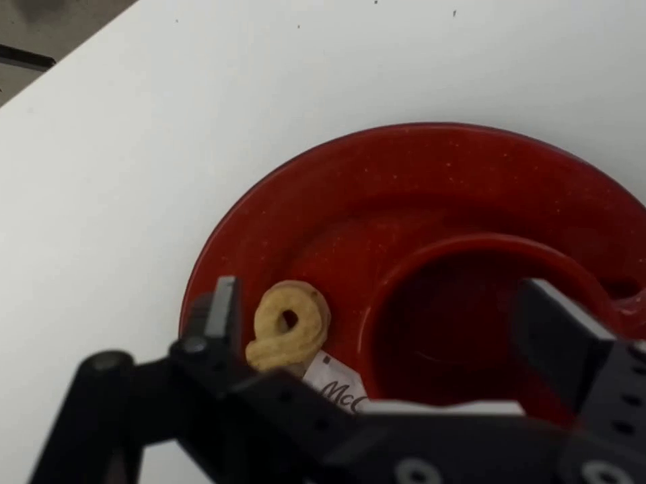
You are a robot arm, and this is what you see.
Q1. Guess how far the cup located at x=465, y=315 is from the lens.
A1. 25.4 cm.

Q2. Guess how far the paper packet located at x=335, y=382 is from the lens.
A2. 28.1 cm.

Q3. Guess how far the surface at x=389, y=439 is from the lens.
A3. 7.9 cm.

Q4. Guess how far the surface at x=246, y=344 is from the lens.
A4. 27.6 cm.

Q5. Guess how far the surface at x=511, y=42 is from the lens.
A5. 24.8 cm.

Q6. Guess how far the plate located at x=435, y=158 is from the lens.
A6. 24.4 cm.

